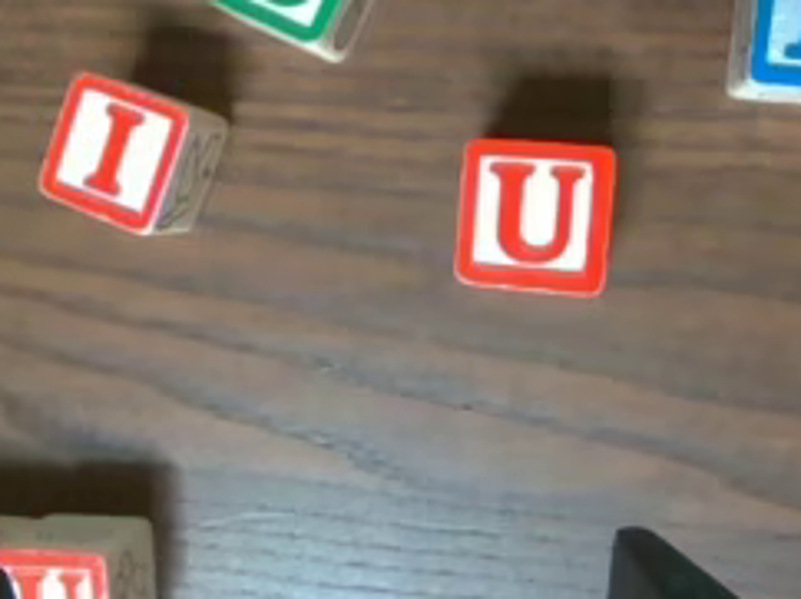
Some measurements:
need width of the red-edged cube at pixel (x=541, y=186)

~3.0 cm.

What distance separates the red-edged cube at pixel (x=541, y=186) from the camera?

~21.9 cm.

